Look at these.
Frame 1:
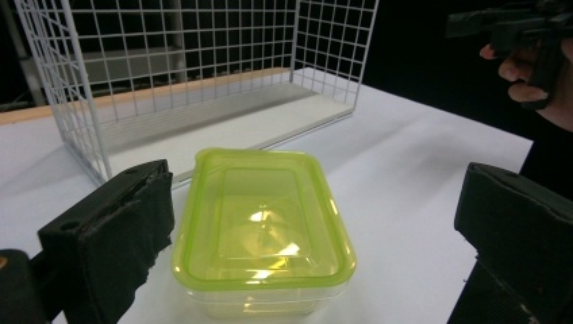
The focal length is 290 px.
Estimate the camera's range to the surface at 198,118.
Roughly 41.6 centimetres.

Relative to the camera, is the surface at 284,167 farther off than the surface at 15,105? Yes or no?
No.

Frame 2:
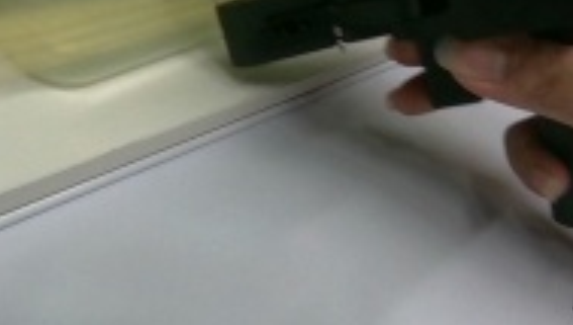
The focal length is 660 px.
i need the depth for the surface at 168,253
The camera is 19.5 centimetres from the surface at 168,253.

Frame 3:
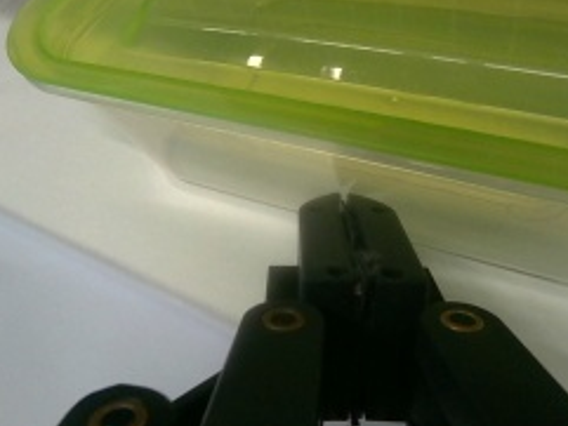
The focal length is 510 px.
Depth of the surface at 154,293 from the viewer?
The camera is 14.5 centimetres from the surface at 154,293.

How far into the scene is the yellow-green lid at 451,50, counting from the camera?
Somewhere near 16.5 centimetres.

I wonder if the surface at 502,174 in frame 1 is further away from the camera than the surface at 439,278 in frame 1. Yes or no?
No.

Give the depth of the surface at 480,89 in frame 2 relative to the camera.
Estimated at 22.6 centimetres.

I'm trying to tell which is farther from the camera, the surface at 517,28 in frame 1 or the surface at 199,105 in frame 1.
The surface at 199,105 in frame 1 is further away.

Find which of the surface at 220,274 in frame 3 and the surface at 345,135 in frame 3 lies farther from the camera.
Farther: the surface at 220,274 in frame 3

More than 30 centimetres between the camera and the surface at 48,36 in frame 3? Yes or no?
No.

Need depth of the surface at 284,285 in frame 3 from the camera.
About 8.7 centimetres from the camera.

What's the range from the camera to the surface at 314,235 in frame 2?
22.5 centimetres or so.

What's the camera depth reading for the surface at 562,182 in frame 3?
Looks like 6.5 centimetres.

